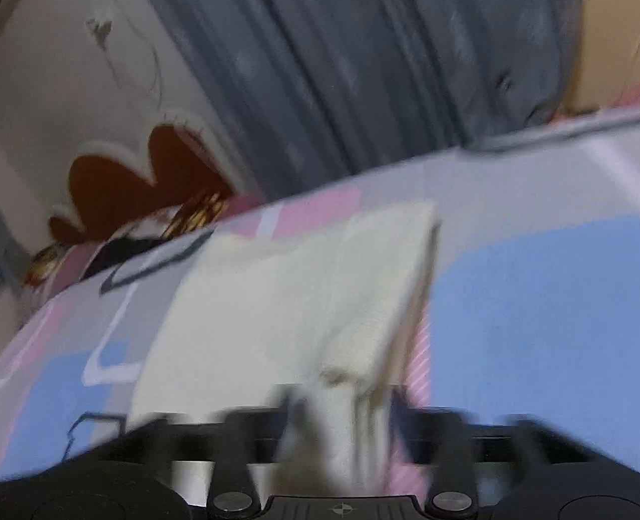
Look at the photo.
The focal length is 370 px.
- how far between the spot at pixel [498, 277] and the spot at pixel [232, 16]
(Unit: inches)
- Close to 45.9 inches.
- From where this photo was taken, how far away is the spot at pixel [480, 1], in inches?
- About 30.1 inches from the camera.
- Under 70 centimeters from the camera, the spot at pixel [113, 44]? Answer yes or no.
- No.
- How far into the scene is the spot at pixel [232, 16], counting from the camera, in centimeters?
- The spot at pixel [232, 16] sits about 96.6 centimeters away.
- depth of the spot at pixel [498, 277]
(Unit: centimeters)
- It's roughly 19.7 centimeters from the lens.
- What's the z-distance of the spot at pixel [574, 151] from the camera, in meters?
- The spot at pixel [574, 151] sits about 0.250 meters away.
